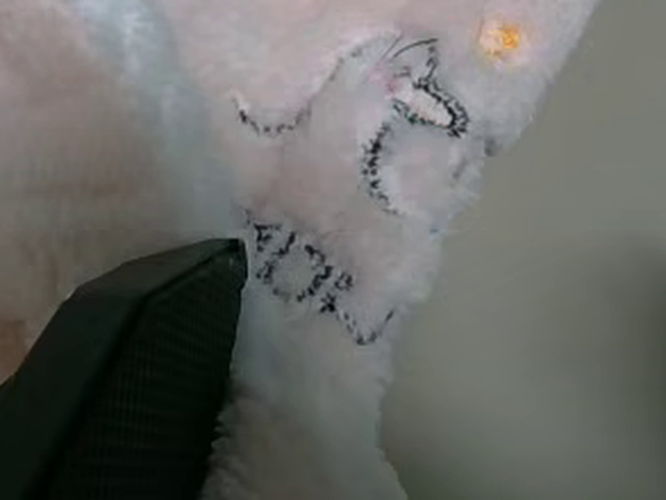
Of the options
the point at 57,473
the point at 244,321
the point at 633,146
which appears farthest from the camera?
the point at 633,146

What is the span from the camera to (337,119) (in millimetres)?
110

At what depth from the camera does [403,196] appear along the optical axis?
0.356 feet

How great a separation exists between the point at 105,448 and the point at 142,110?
46 millimetres

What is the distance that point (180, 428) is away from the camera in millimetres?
82

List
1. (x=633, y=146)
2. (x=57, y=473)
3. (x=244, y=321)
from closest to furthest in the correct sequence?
(x=57, y=473) < (x=244, y=321) < (x=633, y=146)

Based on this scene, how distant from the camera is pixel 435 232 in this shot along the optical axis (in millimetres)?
114

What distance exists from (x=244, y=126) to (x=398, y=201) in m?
0.02

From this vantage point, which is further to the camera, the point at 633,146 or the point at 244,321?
the point at 633,146

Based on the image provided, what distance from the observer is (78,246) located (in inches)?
3.90

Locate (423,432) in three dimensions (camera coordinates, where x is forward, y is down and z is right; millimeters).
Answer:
(108, 22, 11)

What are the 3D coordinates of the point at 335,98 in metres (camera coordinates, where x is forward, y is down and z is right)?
(0.112, -0.019, 0.000)

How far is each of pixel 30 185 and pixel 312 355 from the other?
3.6 cm

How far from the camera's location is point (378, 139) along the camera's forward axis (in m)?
0.11

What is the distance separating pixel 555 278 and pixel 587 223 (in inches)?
0.43

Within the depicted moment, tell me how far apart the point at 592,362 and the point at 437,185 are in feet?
0.10

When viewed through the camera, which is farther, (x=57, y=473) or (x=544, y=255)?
(x=544, y=255)

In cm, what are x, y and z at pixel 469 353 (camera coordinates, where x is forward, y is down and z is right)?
(11.4, 1.3, 1.7)

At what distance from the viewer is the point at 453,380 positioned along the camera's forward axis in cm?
11.2

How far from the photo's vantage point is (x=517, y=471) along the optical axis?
10.8 cm

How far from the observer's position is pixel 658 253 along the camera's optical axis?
0.13 metres

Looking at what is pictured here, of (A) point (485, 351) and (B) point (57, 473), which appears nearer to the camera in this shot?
(B) point (57, 473)
